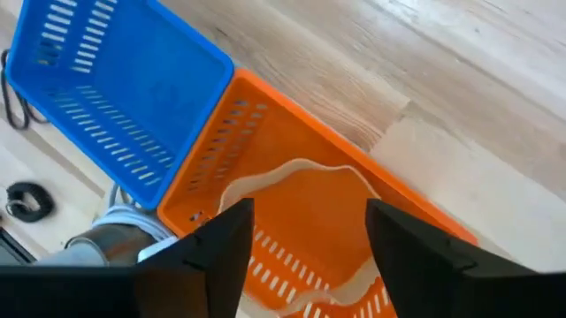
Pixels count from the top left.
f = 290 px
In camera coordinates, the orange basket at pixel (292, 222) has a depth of 222 mm.
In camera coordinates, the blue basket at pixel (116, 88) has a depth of 244 mm.
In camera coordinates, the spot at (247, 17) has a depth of 205 mm.
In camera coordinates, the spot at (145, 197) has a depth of 188 mm.
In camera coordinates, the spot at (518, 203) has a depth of 177 mm.
